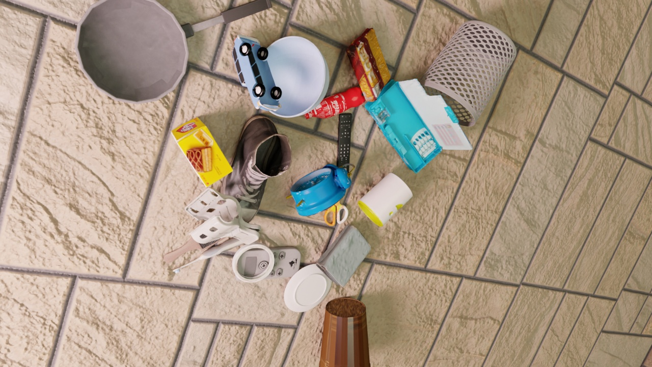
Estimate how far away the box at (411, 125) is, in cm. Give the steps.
Endpoints: (365, 105), (471, 148)
True size ≈ 26.6 cm
Size in pixels = sqrt((471 - 365)^2 + (148 - 105)^2) = 114 px
Focal length ≈ 470 px
Depth = focal length * true size / size in pixels = 470 * 26.6 / 114 = 109.7 cm
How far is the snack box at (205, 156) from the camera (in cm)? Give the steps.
Endpoints: (183, 123), (219, 180)
True size ≈ 12.7 cm
Size in pixels = sqrt((219 - 183)^2 + (180 - 123)^2) = 67 px
Depth = focal length * true size / size in pixels = 470 * 12.7 / 67 = 89.1 cm
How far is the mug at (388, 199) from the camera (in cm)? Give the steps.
Endpoints: (367, 217), (403, 181)
True size ≈ 12.1 cm
Size in pixels = sqrt((403 - 367)^2 + (217 - 181)^2) = 51 px
Depth = focal length * true size / size in pixels = 470 * 12.1 / 51 = 111.5 cm
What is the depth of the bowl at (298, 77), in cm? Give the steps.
Endpoints: (296, 36), (296, 117)
True size ≈ 15.7 cm
Size in pixels = 117 - 36 = 81 px
Depth = focal length * true size / size in pixels = 470 * 15.7 / 81 = 91.1 cm
